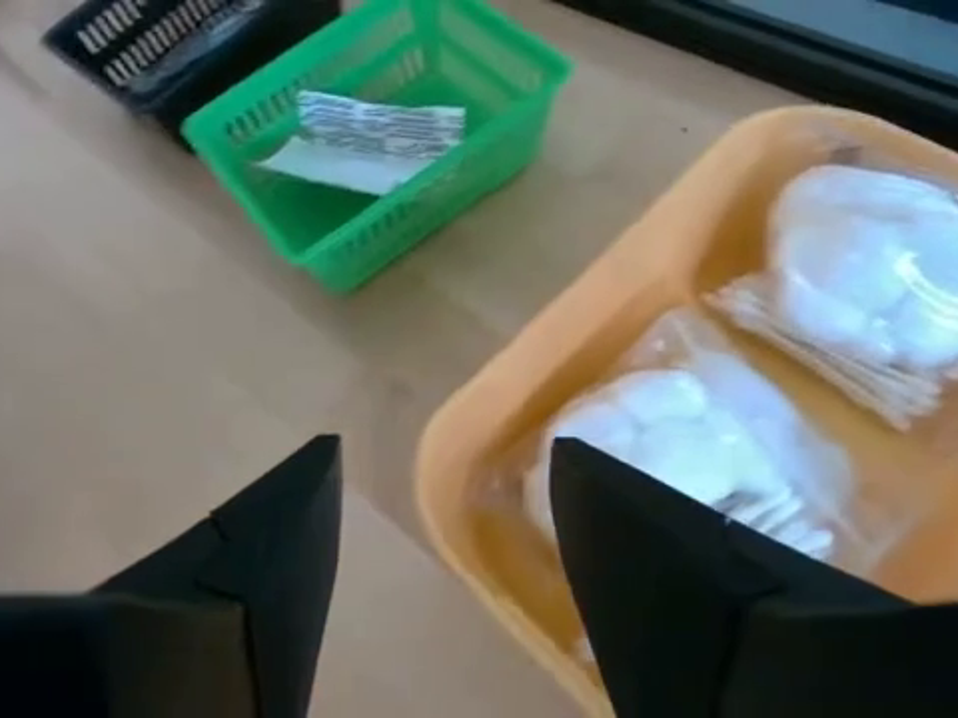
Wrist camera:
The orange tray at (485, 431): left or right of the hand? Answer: right
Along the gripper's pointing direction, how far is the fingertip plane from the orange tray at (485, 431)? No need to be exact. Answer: 10 centimeters
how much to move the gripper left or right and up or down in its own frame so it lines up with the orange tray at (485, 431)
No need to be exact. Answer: right by 2 centimeters, down by 5 centimeters
